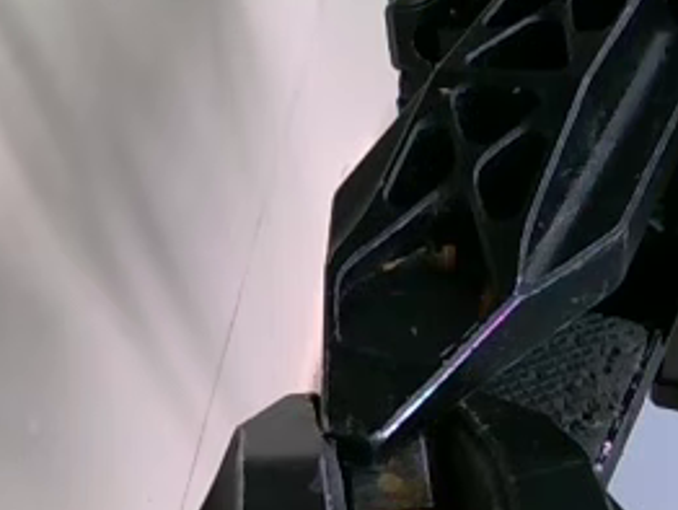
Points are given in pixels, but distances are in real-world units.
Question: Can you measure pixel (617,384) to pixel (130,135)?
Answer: Approximately 15.8 cm.

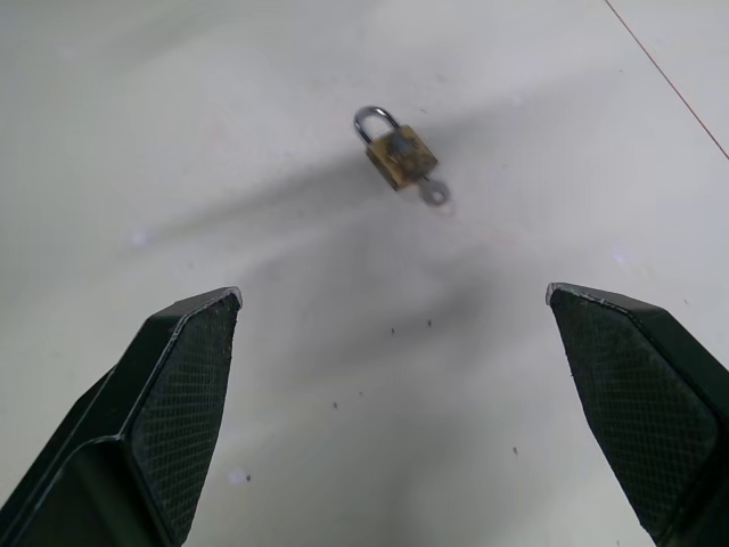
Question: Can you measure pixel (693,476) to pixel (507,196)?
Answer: Approximately 15.3 cm.

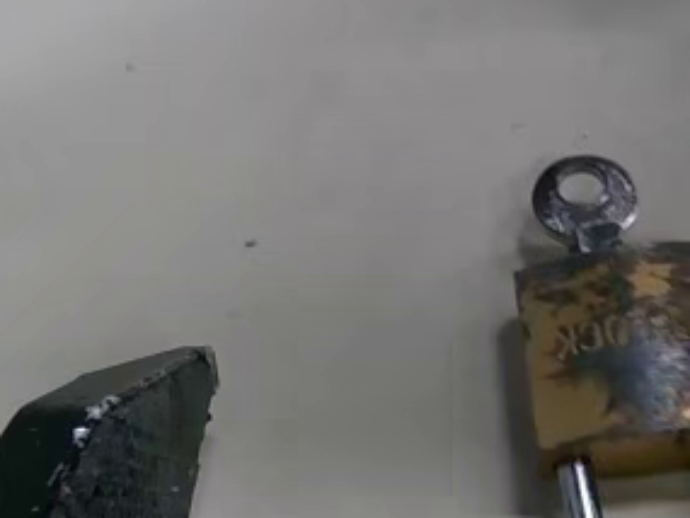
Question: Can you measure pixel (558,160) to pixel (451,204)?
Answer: Approximately 1.4 cm.

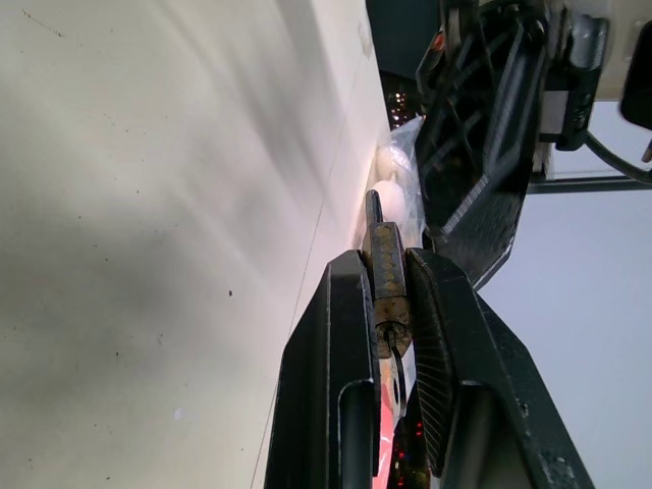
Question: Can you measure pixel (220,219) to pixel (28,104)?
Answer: Approximately 9.9 cm.

